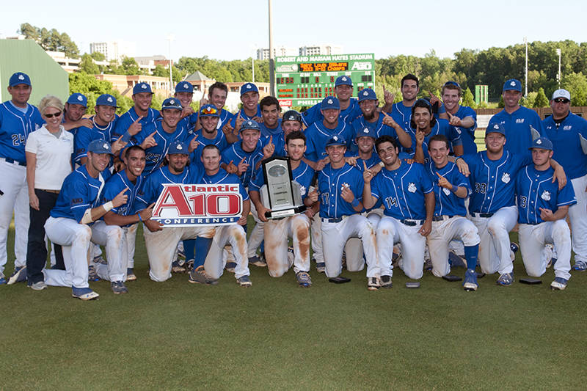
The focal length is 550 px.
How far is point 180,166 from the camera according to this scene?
691cm

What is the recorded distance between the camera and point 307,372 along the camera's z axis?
422 cm

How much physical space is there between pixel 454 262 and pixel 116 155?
482 cm

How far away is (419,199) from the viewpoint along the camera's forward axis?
682cm

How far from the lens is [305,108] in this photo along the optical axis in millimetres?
42688

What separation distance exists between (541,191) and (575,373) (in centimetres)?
304

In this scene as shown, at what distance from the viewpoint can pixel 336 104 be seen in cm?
776

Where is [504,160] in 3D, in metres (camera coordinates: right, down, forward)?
(2.67, -0.45, 6.89)

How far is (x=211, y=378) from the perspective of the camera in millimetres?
4152

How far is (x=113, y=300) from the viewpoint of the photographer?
6.15 metres

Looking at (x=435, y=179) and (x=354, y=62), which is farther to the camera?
(x=354, y=62)

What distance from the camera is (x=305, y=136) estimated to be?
7789mm

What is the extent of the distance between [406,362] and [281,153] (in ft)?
13.0

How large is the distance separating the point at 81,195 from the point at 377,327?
3.59 meters

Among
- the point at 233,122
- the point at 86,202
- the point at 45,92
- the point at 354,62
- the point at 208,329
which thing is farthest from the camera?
the point at 45,92

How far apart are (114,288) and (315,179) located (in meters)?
2.99

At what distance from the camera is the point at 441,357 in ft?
14.6

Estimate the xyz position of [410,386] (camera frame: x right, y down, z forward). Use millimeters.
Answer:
(854, 1392, 3979)

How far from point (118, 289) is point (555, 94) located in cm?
639

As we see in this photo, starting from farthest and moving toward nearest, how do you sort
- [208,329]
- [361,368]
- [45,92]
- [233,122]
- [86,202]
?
[45,92] > [233,122] > [86,202] > [208,329] > [361,368]

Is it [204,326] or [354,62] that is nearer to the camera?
[204,326]

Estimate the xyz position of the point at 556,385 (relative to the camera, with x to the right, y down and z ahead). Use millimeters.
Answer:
(1904, 1376, 3947)
